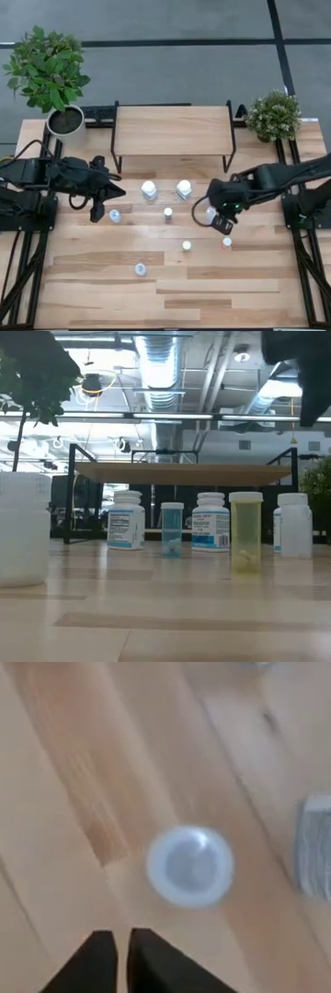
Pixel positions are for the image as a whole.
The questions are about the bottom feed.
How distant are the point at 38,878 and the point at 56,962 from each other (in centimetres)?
4.4

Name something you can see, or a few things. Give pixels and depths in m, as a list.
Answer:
- pale-blue bottle [190, 867]: 0.260 m

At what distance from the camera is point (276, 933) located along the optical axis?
0.264 meters

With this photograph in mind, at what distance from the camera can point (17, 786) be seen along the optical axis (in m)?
0.259

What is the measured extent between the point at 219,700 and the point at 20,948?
0.157 metres

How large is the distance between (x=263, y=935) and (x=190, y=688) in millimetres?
125

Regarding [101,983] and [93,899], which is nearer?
[101,983]

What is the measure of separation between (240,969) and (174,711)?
0.130 m

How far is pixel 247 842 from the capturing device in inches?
10.42

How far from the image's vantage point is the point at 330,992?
264 millimetres

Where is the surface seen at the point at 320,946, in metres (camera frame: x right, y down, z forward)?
(0.073, 0.058, 0.265)

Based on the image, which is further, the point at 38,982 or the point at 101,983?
the point at 38,982

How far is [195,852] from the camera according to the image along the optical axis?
10.17 inches

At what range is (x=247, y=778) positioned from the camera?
266 millimetres

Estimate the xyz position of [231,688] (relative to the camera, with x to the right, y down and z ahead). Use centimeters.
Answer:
(3.0, -6.6, 26.6)

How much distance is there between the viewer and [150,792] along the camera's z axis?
263 millimetres

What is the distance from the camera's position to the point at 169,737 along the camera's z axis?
0.867 feet
